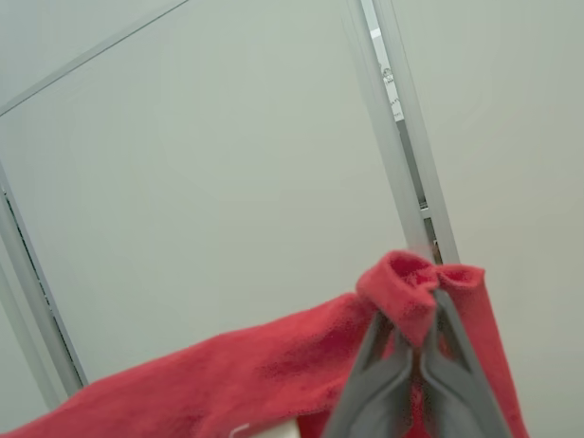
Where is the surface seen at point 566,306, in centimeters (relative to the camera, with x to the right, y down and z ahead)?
(32.6, 10.3, 50.3)

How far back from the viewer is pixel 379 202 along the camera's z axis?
0.62m

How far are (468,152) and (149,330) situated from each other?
64.0 centimetres

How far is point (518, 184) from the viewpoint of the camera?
51.5 centimetres

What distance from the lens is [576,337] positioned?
50.1 cm

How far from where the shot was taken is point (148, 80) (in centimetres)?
79.3

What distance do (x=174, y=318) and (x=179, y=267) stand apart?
95 millimetres

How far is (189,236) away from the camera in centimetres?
80.4

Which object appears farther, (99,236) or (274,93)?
(99,236)

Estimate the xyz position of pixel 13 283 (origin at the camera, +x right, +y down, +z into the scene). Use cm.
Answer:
(-52.1, 12.7, 100.8)

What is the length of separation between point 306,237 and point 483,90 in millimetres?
317

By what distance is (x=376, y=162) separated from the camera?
0.62 meters

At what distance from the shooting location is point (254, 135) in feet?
2.33

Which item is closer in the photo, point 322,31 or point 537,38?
point 537,38

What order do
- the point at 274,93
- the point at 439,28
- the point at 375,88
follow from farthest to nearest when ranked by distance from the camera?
the point at 274,93 → the point at 375,88 → the point at 439,28

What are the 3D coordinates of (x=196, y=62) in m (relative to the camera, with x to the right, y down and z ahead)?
(-0.132, -0.225, 0.741)

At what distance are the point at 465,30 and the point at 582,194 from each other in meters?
0.23

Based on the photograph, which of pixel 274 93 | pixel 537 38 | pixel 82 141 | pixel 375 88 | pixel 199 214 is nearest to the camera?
pixel 537 38

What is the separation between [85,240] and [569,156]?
0.81 m

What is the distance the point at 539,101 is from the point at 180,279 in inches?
24.16

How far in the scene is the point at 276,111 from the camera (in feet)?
2.25

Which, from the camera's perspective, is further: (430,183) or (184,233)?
(184,233)

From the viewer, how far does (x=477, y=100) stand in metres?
0.53
